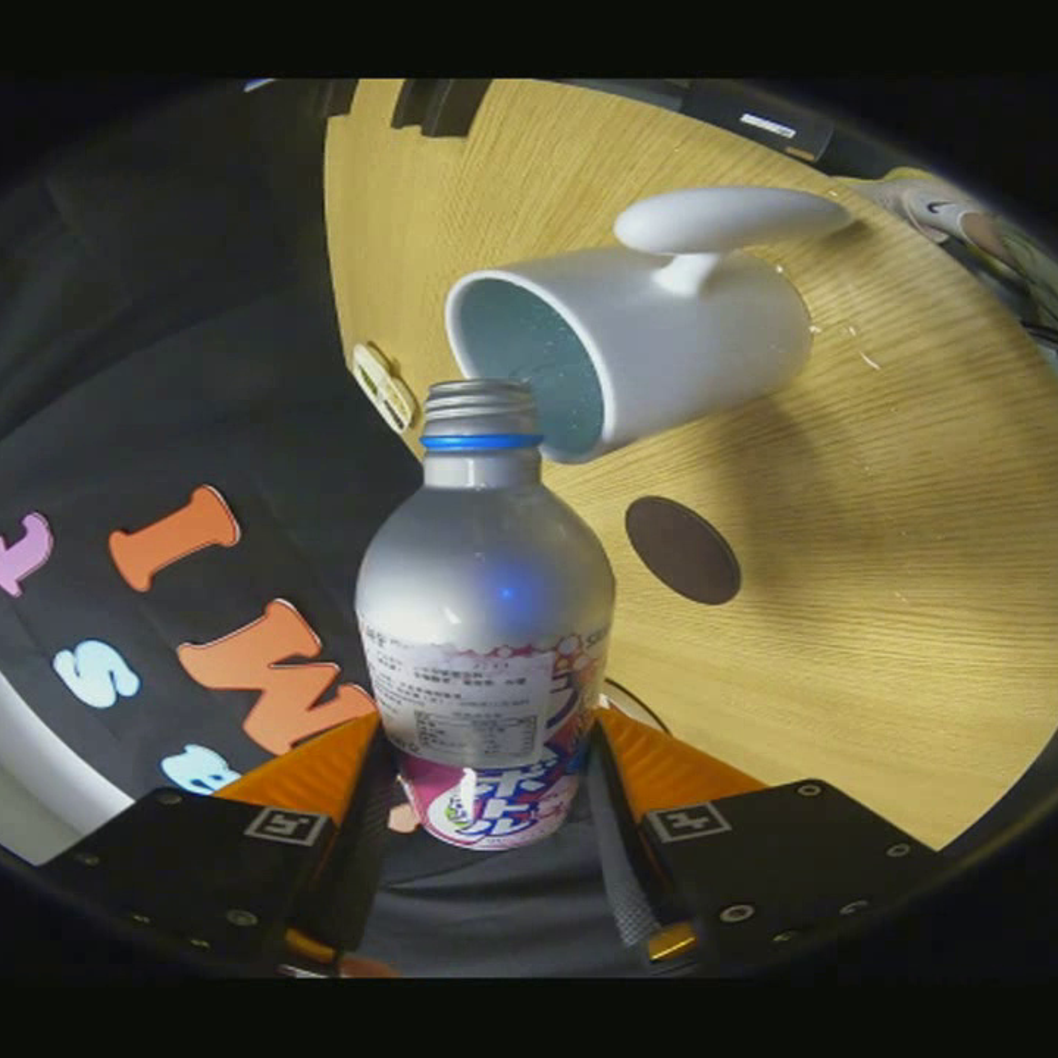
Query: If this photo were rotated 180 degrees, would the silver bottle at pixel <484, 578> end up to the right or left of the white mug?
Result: Right.
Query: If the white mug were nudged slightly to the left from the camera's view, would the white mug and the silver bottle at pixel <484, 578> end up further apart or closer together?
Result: Closer together.
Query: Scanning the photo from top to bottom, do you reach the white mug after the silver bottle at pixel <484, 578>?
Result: No.
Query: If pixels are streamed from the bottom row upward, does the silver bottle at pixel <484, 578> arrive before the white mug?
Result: Yes.
